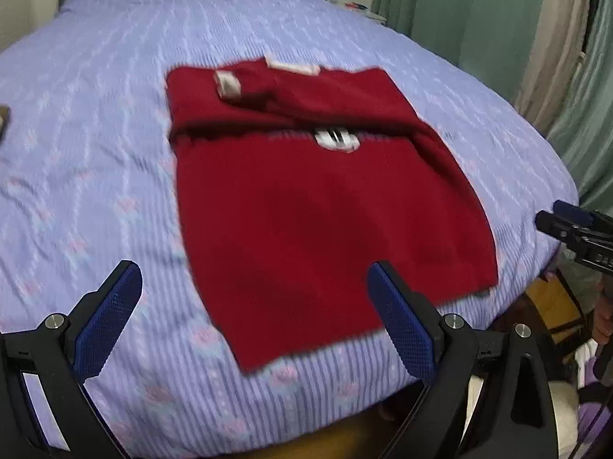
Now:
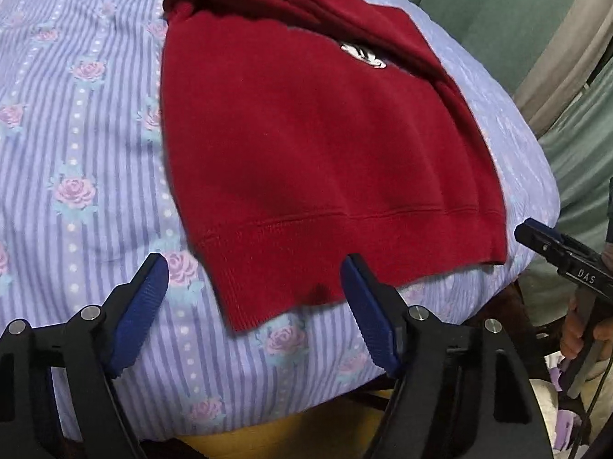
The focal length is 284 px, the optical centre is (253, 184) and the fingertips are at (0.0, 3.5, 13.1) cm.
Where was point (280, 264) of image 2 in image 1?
[271, 327]
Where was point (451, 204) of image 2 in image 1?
[425, 258]
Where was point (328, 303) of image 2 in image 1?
[313, 348]
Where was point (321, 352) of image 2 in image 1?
[313, 384]
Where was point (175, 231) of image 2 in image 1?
[202, 313]
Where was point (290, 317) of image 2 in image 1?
[285, 360]
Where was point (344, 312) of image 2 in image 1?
[326, 354]
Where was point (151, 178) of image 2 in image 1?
[182, 281]
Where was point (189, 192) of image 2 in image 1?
[207, 285]
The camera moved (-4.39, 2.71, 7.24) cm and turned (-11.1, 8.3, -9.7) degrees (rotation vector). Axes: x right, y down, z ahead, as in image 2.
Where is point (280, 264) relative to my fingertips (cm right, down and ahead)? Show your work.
Match in image 1: (271, 327)
Lens distortion: significant, but it mostly cancels in the depth
With the camera's turn undone = (271, 327) rotated by (11.1, -8.3, 9.7) degrees = (212, 262)
Disparity in x = 212 − 280 = -68 px
Pixels from centre = 212 − 253 = -41 px
Depth = (focal length × move right − pixels from centre × move ahead) / disparity = (284 × (-4.39) − (-41) × 7.24) / (-68) = (-1246.76 − (-296.84)) / (-68) = -949.92 / (-68) = 14.0 cm
Right of the camera ≈ 1.3 cm
Down from the camera ≈ 4.1 cm
From the fingertips = (right, down, depth) − fingertips = (1.3, 4.1, 14.0) − (0.0, 3.5, 13.1) = (1.3, 0.6, 0.9) cm
Would closing now pinch that exact spot? maybe
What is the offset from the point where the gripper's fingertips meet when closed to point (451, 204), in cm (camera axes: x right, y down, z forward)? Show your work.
Match in image 1: (425, 258)
Lens distortion: too large to triangulate
Depth by eye ≈ 20.0 cm
Right of the camera ≈ 17.0 cm
Down from the camera ≈ 1.7 cm
From the fingertips = (right, down, depth) − fingertips = (17.0, 1.7, 20.0) − (0.0, 3.5, 13.1) = (17.0, -1.8, 6.9) cm
Would closing now pinch that exact spot? no
